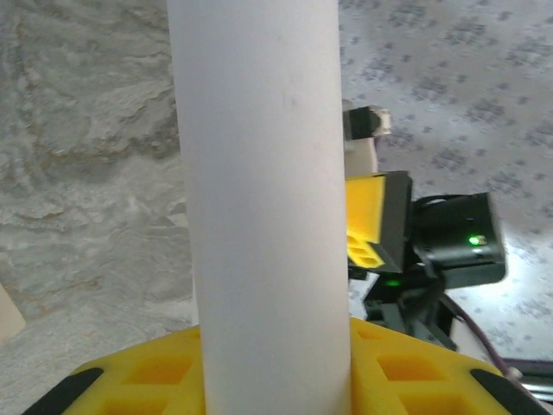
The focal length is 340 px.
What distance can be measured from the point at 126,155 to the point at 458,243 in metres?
0.368

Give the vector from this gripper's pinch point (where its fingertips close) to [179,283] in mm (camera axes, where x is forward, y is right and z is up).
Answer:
(342, -132, -61)

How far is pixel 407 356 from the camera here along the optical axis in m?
0.069

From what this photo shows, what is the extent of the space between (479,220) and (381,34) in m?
0.389

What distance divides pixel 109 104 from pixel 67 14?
0.345 ft

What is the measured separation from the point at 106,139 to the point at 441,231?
36.5 centimetres

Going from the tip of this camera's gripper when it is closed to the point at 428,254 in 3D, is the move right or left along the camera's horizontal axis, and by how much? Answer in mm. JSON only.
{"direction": "right", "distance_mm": 118}

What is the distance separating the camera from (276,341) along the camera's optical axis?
5.4 cm

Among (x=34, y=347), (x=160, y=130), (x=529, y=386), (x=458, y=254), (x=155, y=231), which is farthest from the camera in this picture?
(x=529, y=386)

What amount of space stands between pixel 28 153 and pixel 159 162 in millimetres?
148

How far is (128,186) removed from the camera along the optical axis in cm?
40.2

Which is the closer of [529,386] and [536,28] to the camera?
[536,28]

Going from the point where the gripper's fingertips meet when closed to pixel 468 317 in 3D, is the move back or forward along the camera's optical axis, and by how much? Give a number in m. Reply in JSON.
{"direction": "forward", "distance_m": 0.229}

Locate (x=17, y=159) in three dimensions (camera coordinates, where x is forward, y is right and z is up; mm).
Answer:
(316, -248, 46)

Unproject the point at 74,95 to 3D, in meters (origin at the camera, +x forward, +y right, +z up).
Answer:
(0.370, -0.227, 0.124)

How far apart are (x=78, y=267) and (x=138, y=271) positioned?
6.7 centimetres

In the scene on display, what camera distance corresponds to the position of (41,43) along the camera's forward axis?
1.155ft

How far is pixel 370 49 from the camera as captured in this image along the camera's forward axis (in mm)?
540

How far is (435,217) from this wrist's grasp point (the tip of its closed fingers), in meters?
0.218

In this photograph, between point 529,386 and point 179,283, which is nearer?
point 179,283

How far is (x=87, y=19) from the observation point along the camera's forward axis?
1.310 feet

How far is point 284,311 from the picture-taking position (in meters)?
0.054

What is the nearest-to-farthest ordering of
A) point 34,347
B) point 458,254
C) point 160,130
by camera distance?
point 458,254 → point 34,347 → point 160,130

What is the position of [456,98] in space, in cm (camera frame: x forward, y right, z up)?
(50.9, 26.6, 16.5)

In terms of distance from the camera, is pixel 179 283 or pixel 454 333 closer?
pixel 454 333

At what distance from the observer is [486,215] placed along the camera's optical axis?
252mm

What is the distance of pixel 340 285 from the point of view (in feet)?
0.197
